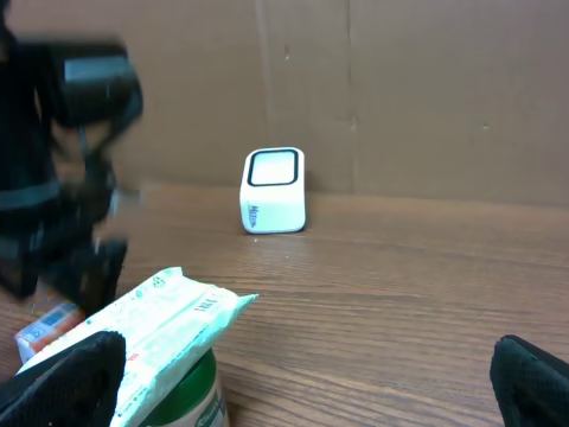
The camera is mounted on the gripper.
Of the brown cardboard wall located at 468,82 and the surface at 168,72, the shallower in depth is the brown cardboard wall located at 468,82.
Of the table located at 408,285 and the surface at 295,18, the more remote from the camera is the surface at 295,18.
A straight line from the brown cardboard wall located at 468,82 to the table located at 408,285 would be 30.2cm long.
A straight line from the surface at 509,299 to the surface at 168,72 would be 63.1cm long.
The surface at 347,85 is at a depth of 57.7cm.
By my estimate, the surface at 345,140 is 61.5cm from the camera.
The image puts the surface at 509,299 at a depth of 36.8cm.
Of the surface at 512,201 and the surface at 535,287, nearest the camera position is the surface at 535,287.
